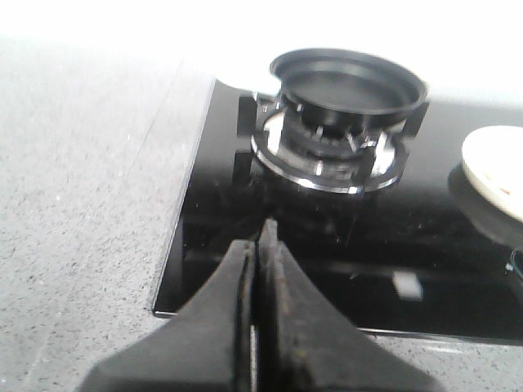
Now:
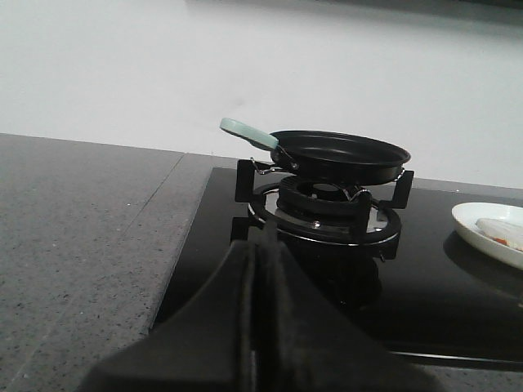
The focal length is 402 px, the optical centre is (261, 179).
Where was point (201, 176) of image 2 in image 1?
[204, 91]
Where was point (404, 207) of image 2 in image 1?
[414, 135]
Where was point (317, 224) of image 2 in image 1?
[320, 165]
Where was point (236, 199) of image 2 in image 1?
[238, 134]
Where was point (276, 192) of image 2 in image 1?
[281, 119]
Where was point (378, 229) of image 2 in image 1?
[382, 170]
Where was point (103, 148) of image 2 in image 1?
[99, 49]
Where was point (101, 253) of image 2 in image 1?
[104, 208]
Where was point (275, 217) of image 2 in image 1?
[278, 159]
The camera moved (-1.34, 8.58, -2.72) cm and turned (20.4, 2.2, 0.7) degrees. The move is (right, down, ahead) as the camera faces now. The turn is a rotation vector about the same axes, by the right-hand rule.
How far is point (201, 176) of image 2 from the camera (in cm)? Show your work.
Same point in image 1: (204, 91)
Lens distortion: small
Corrected for the turn = (204, 91) rotated by (-20.4, -2.2, -0.7) degrees = (189, 237)
Parallax in y = 237 − 176 = 61 px
Pixels from centre = 237 − 179 = 58 px
Depth = (focal length × move down − pixels from centre × move ahead) / parallax = (402 × 8.58 − 58 × (-2.72)) / 61 = (3449.16 − (-157.76)) / 61 = 3606.92 / 61 = 59.1 cm
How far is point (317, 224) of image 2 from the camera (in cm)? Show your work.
Same point in image 1: (320, 165)
Lens distortion: small
Corrected for the turn = (320, 165) rotated by (-20.4, -2.2, -0.7) degrees = (308, 312)
Parallax in y = 312 − 224 = 88 px
Pixels from centre = 312 − 179 = 133 px
Depth = (focal length × move down − pixels from centre × move ahead) / parallax = (402 × 8.58 − 133 × (-2.72)) / 88 = (3449.16 − (-361.76)) / 88 = 3810.92 / 88 = 43.3 cm
